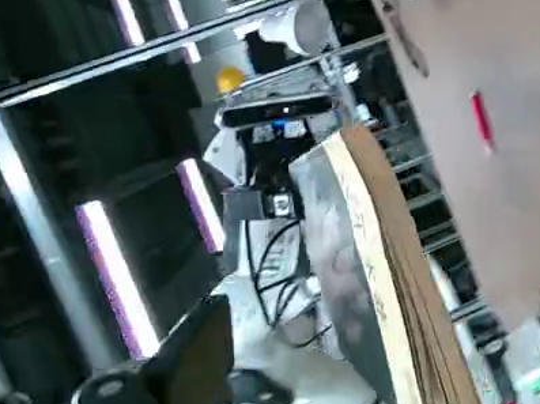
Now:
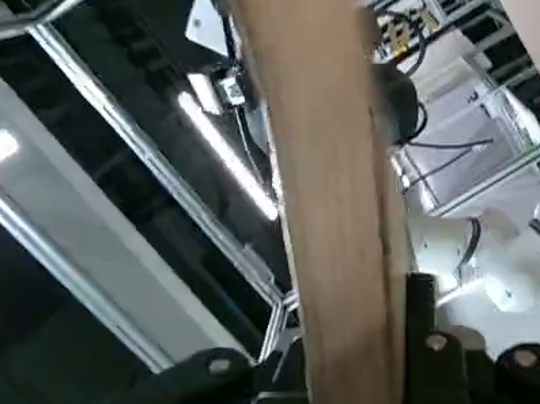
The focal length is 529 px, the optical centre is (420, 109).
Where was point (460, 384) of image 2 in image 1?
on the gripper
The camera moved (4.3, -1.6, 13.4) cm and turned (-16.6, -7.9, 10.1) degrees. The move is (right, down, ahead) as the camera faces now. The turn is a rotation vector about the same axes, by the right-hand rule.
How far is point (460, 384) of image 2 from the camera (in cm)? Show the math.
Same point in image 1: it moves with the camera, so can't triangulate
Depth by eye ≈ 9.4 cm
